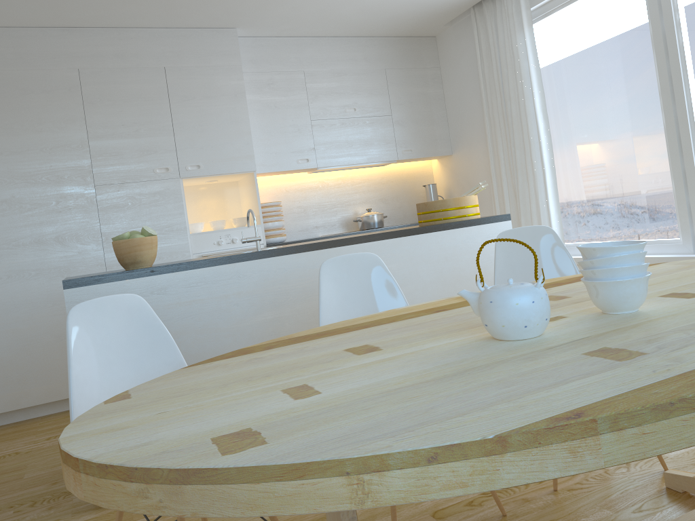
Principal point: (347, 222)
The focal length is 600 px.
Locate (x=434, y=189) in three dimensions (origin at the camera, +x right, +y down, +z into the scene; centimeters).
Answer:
(84, -32, 584)

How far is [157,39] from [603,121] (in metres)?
3.32

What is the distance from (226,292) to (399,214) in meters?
3.32

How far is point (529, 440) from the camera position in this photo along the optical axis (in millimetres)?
748

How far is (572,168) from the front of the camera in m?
4.53

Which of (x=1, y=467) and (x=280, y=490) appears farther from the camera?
(x=1, y=467)

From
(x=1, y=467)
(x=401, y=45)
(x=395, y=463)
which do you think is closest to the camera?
(x=395, y=463)

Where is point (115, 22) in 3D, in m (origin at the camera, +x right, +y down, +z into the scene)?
(-1.68, -1.45, 4.34)

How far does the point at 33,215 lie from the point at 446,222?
282 centimetres

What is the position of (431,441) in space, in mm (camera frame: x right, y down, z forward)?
(106, 275, 755)

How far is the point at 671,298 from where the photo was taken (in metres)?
1.45

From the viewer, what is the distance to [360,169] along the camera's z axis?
19.1ft

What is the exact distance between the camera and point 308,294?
118 inches

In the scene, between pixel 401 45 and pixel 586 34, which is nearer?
pixel 586 34

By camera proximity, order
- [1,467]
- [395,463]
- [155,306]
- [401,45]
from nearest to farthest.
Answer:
[395,463] < [155,306] < [1,467] < [401,45]

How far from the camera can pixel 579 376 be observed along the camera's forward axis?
3.07ft

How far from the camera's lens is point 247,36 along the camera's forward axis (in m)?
5.05

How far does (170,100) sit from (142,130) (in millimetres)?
316

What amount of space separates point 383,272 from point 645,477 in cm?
116

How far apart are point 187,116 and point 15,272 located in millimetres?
1633

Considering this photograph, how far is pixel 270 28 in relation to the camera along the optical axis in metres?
4.91

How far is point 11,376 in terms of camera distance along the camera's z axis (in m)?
4.03

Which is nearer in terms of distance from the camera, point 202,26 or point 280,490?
point 280,490
